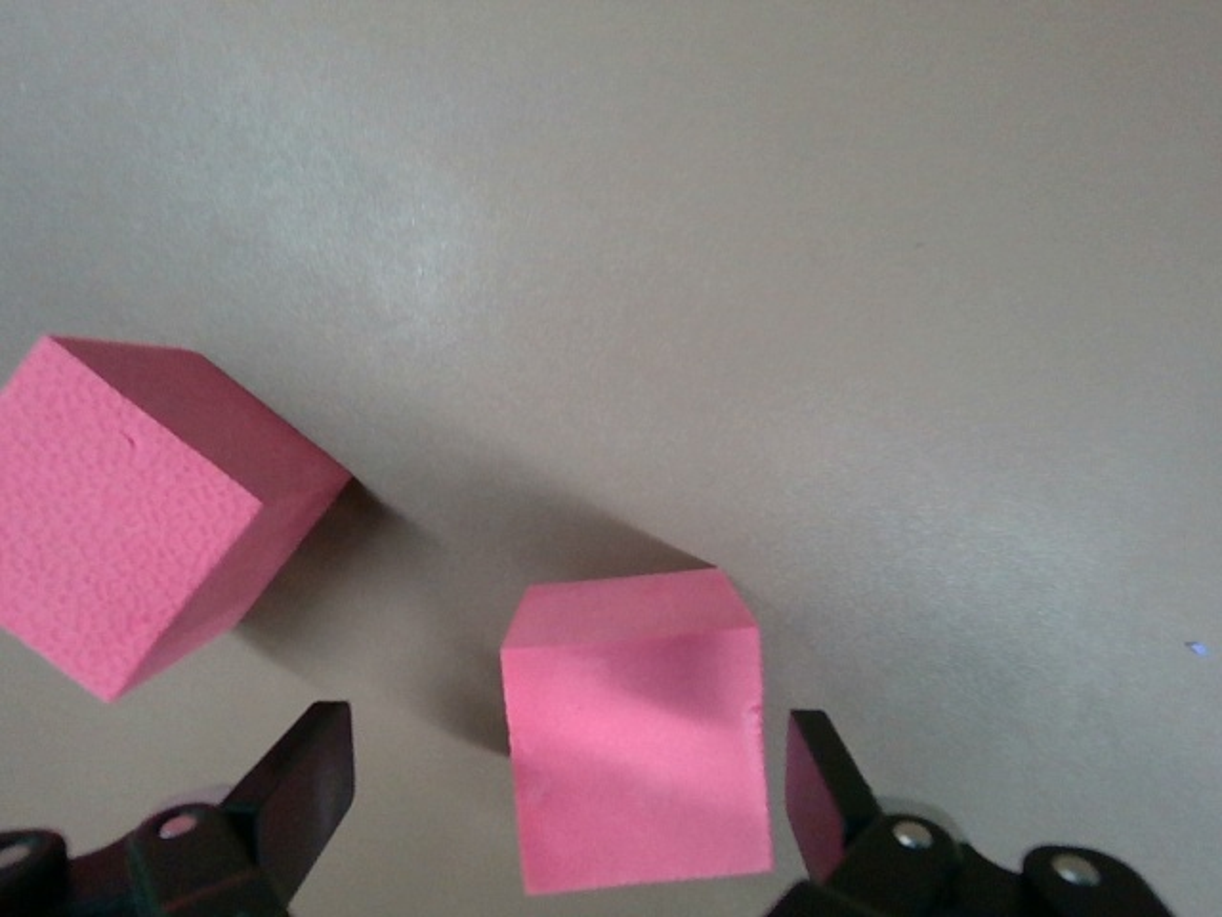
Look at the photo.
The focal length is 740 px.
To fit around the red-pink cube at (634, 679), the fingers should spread 5.8 cm.
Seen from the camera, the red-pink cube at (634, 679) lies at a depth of 16.9 cm.
